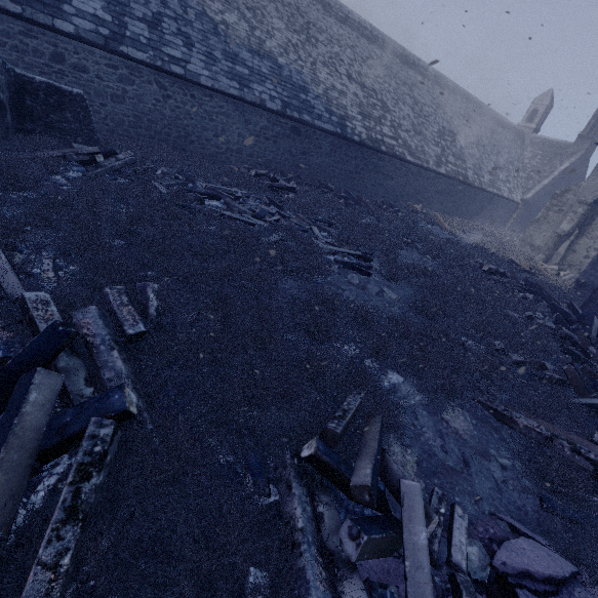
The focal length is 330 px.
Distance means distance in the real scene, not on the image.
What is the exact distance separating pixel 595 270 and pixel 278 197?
13564mm

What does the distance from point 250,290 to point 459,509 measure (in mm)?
3881

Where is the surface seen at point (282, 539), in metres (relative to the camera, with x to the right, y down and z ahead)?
(-0.11, 1.71, 2.39)

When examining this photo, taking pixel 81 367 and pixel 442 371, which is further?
pixel 442 371

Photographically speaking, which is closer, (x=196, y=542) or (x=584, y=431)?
(x=196, y=542)

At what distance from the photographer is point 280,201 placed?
11.8 meters

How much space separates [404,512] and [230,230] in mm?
6129

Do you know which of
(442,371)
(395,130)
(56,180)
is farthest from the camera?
(395,130)

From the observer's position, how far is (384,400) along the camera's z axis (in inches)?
167

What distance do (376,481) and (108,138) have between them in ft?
39.0

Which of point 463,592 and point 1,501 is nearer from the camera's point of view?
point 1,501

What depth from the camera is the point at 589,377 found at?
610 centimetres

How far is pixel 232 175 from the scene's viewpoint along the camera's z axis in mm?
11629

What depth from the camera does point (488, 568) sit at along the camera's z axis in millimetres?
2936

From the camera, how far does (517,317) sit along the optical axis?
29.5 feet

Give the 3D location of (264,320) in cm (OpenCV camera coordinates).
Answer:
(-52, 32, 503)

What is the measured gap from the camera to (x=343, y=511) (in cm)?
304

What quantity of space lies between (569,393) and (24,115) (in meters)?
13.5

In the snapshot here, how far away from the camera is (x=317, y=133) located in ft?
49.2

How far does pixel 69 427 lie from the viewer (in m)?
2.55

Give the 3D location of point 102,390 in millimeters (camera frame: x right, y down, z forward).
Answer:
(-1839, 851, 3164)

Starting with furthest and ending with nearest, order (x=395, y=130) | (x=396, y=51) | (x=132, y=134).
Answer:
(x=396, y=51), (x=395, y=130), (x=132, y=134)

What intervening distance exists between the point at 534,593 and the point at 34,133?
466 inches
